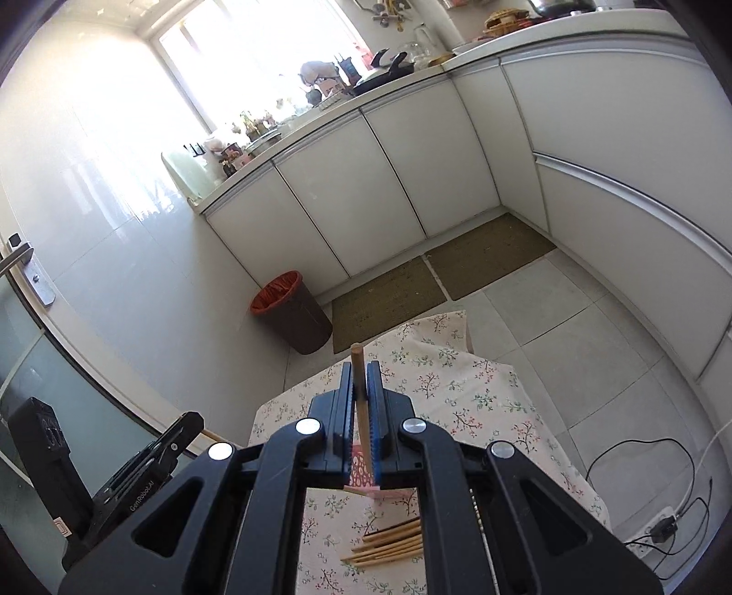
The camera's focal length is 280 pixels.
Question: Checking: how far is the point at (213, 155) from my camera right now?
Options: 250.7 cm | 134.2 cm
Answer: 134.2 cm

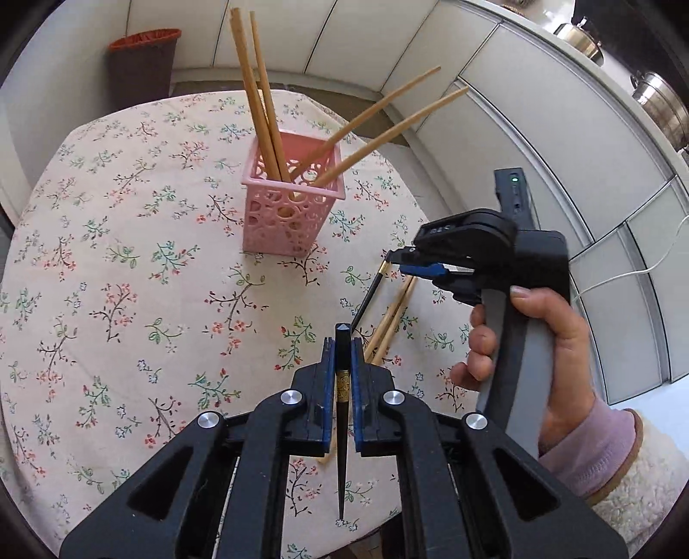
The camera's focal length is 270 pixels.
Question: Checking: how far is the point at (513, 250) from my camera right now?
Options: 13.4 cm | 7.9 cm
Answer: 13.4 cm

